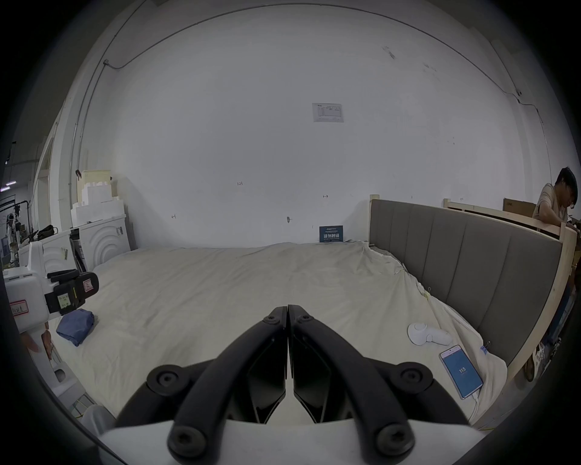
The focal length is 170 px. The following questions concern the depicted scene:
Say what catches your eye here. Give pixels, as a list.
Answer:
- person (556,202)
- phone (461,370)

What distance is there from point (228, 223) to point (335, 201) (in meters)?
0.812

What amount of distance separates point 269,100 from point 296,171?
59.9cm

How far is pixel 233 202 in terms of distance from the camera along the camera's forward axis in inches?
47.64

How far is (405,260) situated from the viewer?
654mm

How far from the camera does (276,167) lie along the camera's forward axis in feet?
3.770

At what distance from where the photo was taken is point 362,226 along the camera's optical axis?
122.5cm

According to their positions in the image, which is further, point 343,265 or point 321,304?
point 343,265

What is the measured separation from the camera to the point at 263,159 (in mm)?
1138

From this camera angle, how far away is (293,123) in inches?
42.16

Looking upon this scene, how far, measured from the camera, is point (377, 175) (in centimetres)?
113.6

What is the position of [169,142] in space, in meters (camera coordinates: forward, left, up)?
(1.100, 1.036, 0.772)

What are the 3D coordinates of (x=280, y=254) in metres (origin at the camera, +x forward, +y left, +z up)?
(1.003, 0.061, -0.127)

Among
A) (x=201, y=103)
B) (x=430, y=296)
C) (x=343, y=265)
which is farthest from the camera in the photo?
(x=201, y=103)

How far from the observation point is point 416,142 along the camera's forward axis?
104.8cm

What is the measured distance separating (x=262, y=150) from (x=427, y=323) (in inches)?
50.84

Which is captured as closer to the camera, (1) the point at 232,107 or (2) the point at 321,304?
(2) the point at 321,304

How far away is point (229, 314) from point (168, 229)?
3.970ft
